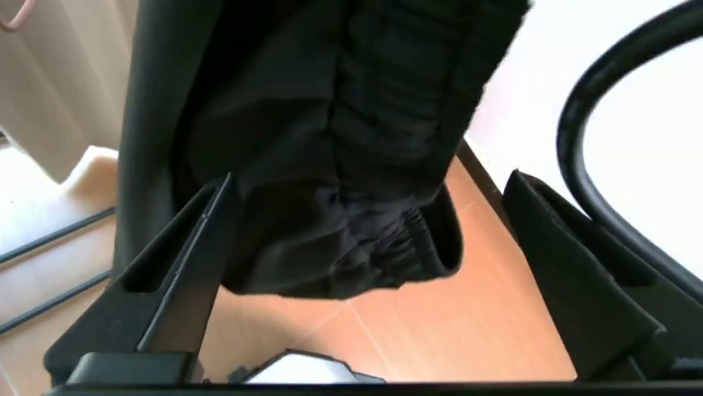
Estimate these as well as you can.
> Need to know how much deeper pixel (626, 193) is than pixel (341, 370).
23.2 centimeters, approximately.
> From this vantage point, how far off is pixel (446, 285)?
Looks like 142.4 centimeters.
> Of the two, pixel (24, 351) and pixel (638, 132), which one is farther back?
pixel (638, 132)
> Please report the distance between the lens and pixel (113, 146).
Somewhere near 106.6 centimeters.
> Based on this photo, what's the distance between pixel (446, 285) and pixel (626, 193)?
Looks like 68.4 centimeters.
